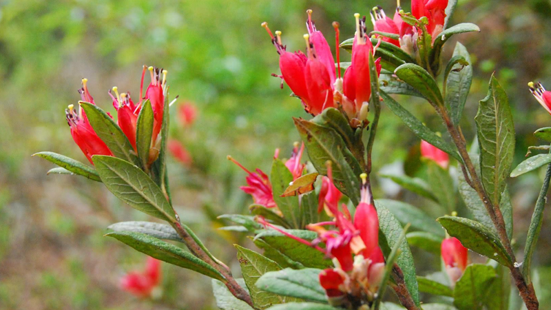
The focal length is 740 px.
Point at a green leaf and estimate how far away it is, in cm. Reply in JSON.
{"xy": [495, 140], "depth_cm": 23.8}
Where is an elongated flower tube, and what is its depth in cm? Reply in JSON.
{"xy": [85, 128], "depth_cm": 25.0}
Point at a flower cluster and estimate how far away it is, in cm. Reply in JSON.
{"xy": [323, 73], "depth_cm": 23.4}
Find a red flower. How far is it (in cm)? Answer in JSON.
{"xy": [308, 69], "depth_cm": 23.1}
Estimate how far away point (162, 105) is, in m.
0.26
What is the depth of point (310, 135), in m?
0.22
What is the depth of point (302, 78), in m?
0.24
